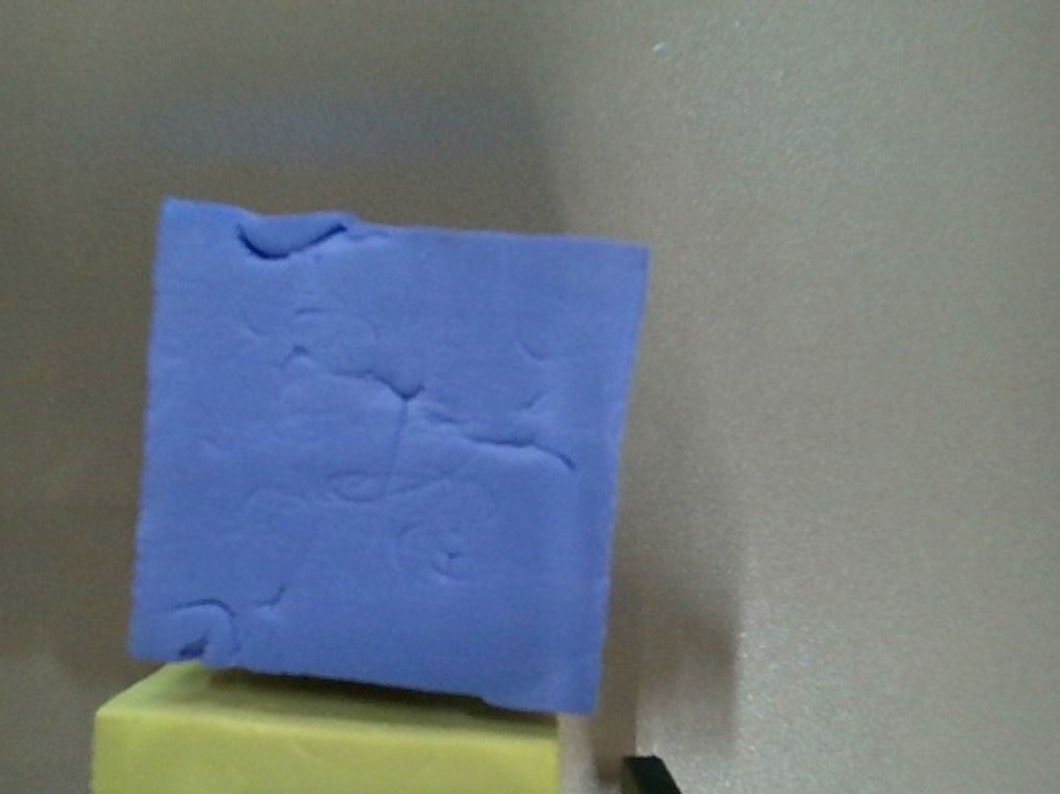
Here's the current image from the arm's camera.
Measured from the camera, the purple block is 10 cm away.
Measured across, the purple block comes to 6 cm.
